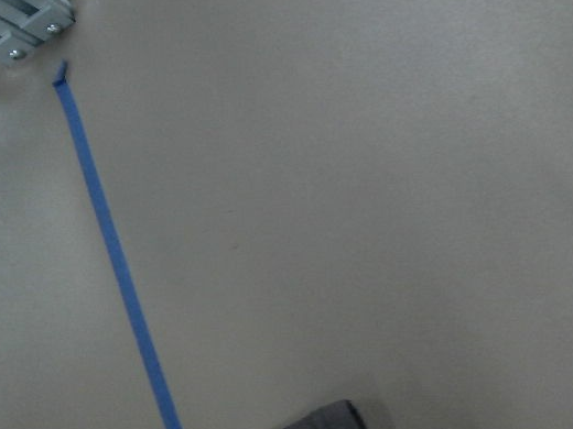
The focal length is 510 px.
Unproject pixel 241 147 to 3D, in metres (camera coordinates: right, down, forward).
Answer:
(-0.026, -0.039, 0.298)

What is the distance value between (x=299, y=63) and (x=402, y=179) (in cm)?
9.2

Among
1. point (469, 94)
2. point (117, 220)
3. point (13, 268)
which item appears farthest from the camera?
point (13, 268)

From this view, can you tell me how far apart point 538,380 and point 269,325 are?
135 mm

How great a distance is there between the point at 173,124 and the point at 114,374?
15.4 cm

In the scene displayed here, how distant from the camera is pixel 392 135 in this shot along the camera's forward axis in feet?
0.884

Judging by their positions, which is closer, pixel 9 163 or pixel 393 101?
pixel 393 101

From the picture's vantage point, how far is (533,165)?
0.245 meters

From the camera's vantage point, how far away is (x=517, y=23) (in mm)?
255

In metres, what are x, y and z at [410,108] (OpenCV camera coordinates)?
(0.066, -0.057, 0.268)

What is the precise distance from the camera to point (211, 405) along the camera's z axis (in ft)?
0.936

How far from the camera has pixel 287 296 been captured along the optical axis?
27.7cm

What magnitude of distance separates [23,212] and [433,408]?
281mm

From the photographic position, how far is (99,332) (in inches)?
12.41

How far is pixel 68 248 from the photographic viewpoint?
330 millimetres

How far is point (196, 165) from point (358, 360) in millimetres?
145

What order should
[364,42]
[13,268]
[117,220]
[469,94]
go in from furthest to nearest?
[13,268], [117,220], [364,42], [469,94]

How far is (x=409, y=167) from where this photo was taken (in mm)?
265

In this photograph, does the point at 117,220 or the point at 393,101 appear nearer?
the point at 393,101

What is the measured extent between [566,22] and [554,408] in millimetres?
187

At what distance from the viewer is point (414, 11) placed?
273mm

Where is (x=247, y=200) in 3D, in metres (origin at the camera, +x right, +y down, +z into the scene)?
(-0.022, -0.008, 0.293)

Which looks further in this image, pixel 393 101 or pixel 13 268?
pixel 13 268
